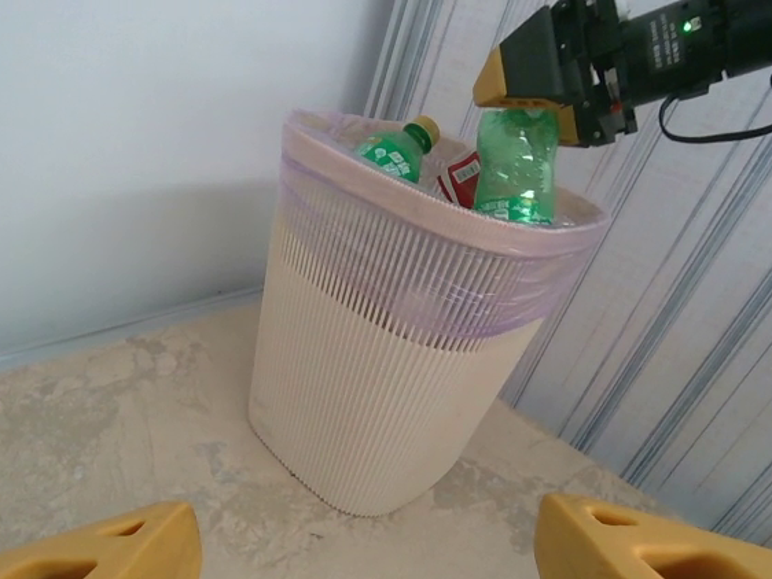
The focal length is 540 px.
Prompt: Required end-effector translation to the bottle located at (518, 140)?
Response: Right by 11.1 cm, then up by 2.4 cm, then forward by 33.1 cm

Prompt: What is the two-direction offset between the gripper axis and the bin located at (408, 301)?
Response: Right by 3.1 cm, then down by 7.2 cm

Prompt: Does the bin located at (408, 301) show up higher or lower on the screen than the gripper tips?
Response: Higher

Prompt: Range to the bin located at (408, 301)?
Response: About 36.3 cm

